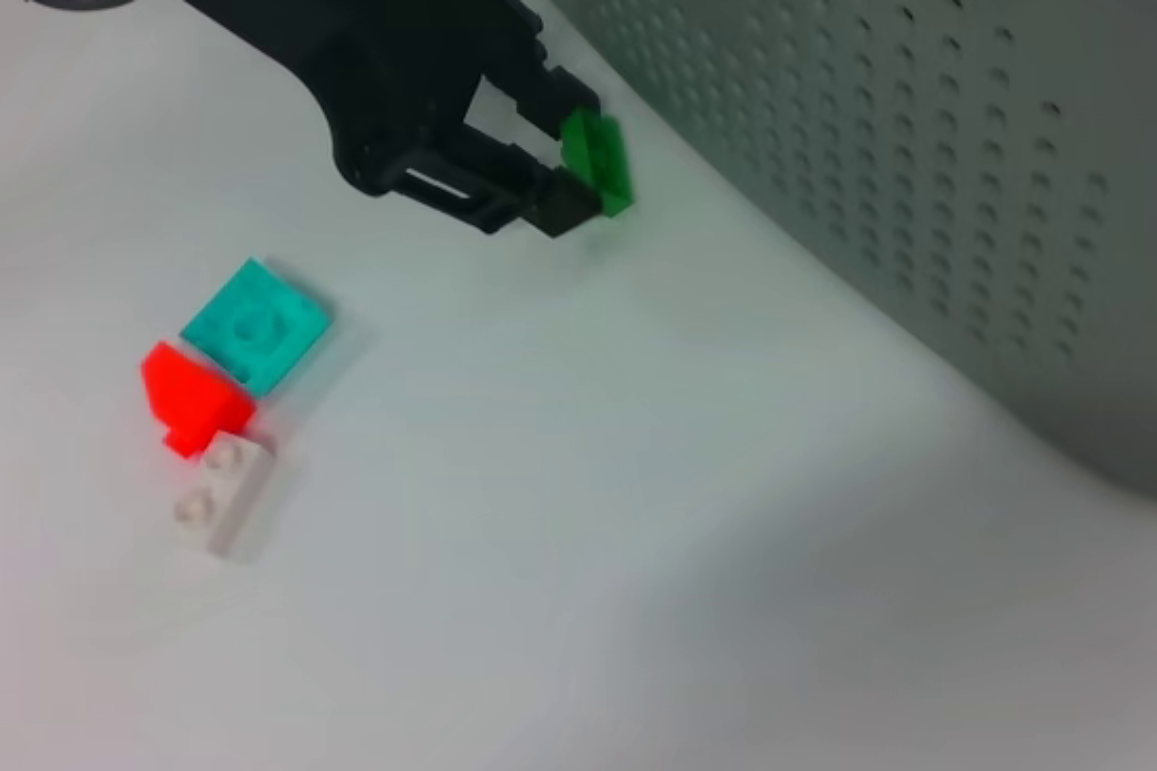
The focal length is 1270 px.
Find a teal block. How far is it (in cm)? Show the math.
Position in the image: (258, 327)
Opposite edges: (223, 367), (292, 287)
Apparent span = sqrt((292 - 223)^2 + (367 - 287)^2) = 106 px
Real span: about 3.0 cm
Distance from the camera = focal length * real span / apparent span = 1270 * 3.0 / 106 = 35.9 cm
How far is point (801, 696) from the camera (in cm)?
29.6
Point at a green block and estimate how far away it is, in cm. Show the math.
Position in the image: (591, 137)
Opposite edges: (583, 109), (608, 216)
Apparent span = sqrt((608 - 583)^2 + (216 - 109)^2) = 110 px
Real span: about 3.2 cm
Distance from the camera = focal length * real span / apparent span = 1270 * 3.2 / 110 = 36.9 cm
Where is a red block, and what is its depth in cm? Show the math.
Position in the image: (197, 403)
Opposite edges: (144, 380), (228, 432)
Apparent span = sqrt((228 - 144)^2 + (432 - 380)^2) = 99 px
Real span: about 2.9 cm
Distance from the camera = focal length * real span / apparent span = 1270 * 2.9 / 99 = 37.2 cm
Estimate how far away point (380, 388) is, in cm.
36.5
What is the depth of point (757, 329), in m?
0.343
